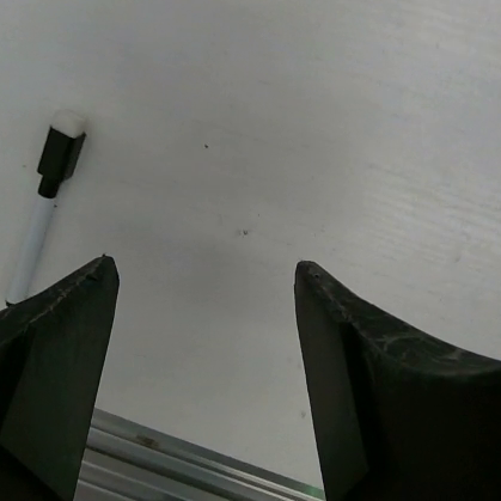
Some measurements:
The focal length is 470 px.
Please say whether the white pen at (x=35, y=236) lies to the right of the robot's hand.
1. Yes 2. No
Answer:
2. No
How much more must the gripper move forward for its fingers to be level with the white pen at (x=35, y=236)?
1. 197 mm 2. 370 mm 3. 56 mm 4. 105 mm
Answer:
3. 56 mm
